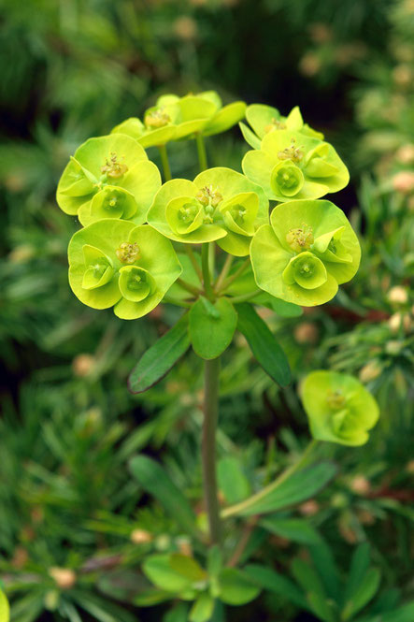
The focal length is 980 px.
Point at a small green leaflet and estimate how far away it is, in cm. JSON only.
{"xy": [292, 489], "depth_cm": 21.2}
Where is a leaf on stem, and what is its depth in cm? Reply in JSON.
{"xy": [264, 344], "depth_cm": 18.6}
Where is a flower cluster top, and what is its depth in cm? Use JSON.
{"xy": [206, 211], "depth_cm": 17.4}
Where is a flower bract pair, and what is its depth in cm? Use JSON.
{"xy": [182, 119], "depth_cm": 19.9}
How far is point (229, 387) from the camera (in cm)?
25.1
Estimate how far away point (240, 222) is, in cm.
17.4
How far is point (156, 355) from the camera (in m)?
0.183
